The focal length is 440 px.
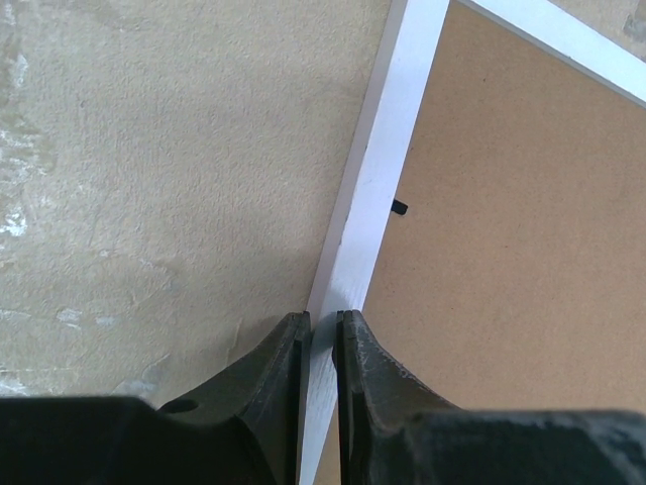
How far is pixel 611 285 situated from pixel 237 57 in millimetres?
197

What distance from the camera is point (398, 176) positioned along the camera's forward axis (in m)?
0.16

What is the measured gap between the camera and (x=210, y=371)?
153 mm

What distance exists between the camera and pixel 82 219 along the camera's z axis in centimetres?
13.4

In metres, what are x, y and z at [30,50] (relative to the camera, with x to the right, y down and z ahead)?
(-0.081, -0.053, 0.124)

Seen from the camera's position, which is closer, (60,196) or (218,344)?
(60,196)

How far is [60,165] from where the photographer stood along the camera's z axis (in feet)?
0.43

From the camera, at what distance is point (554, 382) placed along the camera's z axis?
20.1 cm

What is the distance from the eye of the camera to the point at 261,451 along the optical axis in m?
0.07

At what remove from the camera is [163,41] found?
5.27 inches

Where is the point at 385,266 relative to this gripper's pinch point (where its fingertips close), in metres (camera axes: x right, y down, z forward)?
(0.023, -0.017, 0.015)

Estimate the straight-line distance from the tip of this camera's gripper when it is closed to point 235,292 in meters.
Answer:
0.03

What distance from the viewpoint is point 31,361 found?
0.14 metres

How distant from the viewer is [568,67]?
0.18 m

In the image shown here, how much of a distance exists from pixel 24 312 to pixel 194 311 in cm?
4.8

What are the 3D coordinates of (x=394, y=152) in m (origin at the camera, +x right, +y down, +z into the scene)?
(0.026, -0.032, 0.155)

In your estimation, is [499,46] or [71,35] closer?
[71,35]

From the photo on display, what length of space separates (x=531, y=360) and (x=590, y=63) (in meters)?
0.13

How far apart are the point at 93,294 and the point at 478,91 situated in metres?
0.15

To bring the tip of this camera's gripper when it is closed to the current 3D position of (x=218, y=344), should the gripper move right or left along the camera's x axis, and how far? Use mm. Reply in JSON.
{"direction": "left", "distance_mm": 37}

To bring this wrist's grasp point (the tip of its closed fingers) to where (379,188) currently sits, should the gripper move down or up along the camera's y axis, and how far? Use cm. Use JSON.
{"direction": "up", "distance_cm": 4.6}

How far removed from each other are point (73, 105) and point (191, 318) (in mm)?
73

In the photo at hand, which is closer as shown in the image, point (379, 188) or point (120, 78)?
point (120, 78)

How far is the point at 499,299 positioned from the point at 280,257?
9.7cm

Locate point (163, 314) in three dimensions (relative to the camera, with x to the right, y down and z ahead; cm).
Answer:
(-5.2, 2.4, 14.5)
